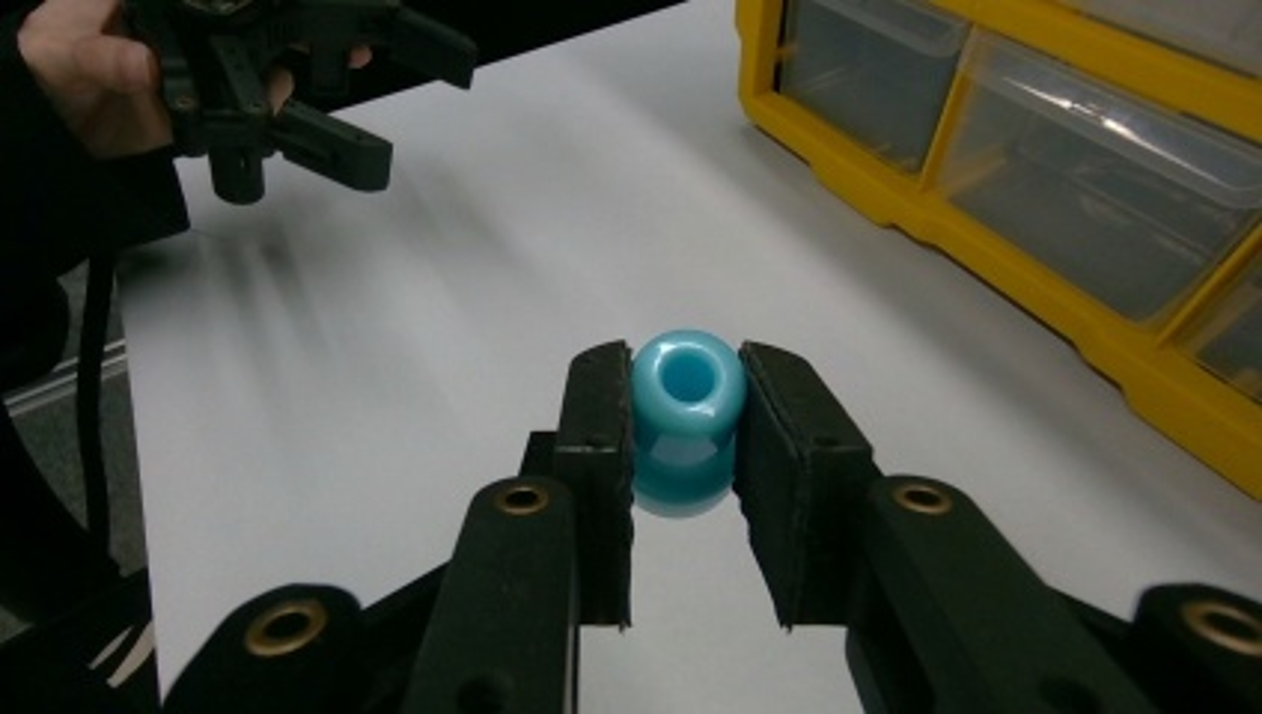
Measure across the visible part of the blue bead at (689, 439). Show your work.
Physical size ≈ 2.9 cm
Edges: (689, 331), (689, 513)
Size in pixels = 513 - 331 = 182 px
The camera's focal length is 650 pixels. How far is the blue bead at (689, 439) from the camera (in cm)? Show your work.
Depth = focal length * physical size / size in pixels = 650 * 2.9 / 182 = 10.4 cm
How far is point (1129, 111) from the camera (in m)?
0.220
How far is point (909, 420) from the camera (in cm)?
26.5
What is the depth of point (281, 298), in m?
0.333
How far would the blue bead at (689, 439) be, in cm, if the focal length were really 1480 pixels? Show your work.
Depth = focal length * physical size / size in pixels = 1480 * 2.9 / 182 = 23.6 cm
